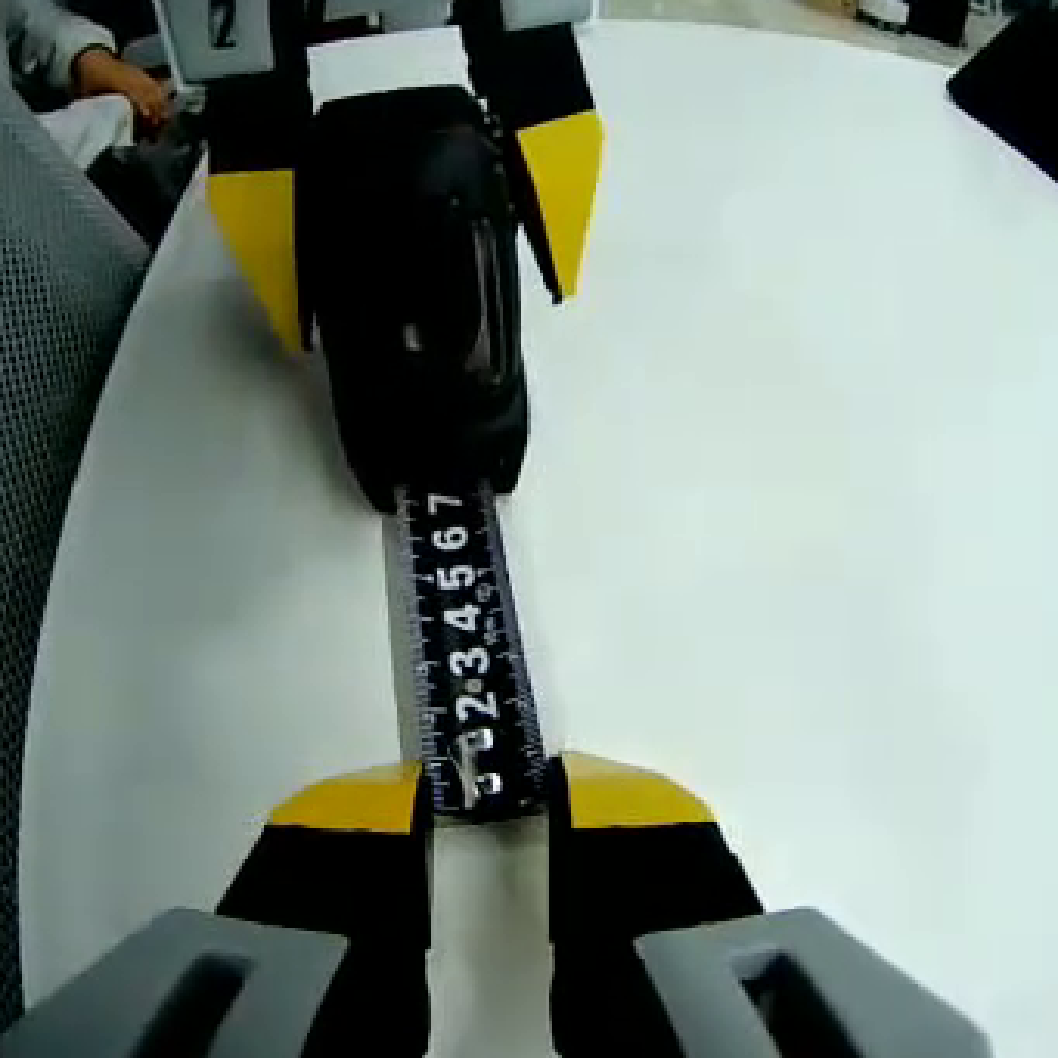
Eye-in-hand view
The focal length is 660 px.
Q1. Tell me how wide the tape measure is. Give it in inches. Tell me briefly.
A1. Somewhere near 0.9 inches.

Q2. i need the depth for the tape measure
Give it in inches. Tell me briefly.
A2. 5.1 inches, roughly.

